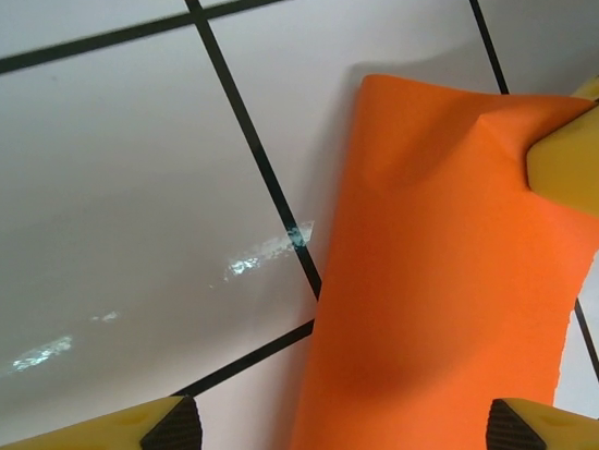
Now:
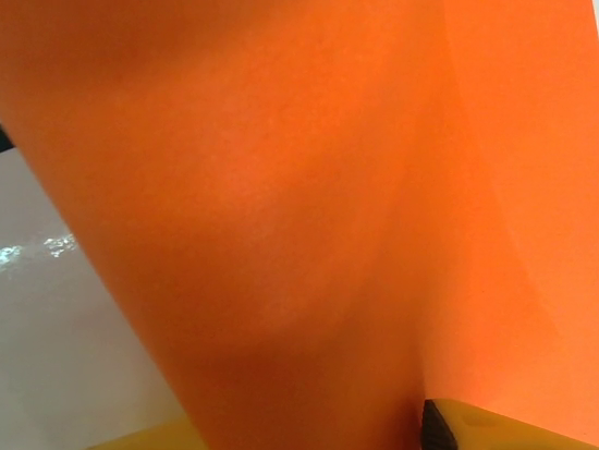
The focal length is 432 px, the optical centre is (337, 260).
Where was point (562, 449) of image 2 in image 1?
on the gripper
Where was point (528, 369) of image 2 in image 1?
out of view
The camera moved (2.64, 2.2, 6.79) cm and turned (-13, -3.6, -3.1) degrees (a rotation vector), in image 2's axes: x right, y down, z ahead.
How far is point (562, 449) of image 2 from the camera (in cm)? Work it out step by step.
In image 1: it moves with the camera, so can't triangulate
Depth by eye ≈ 6.8 cm
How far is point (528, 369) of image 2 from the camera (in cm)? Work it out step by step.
In image 1: out of view, so can't triangulate
Depth by eye ≈ 11.6 cm
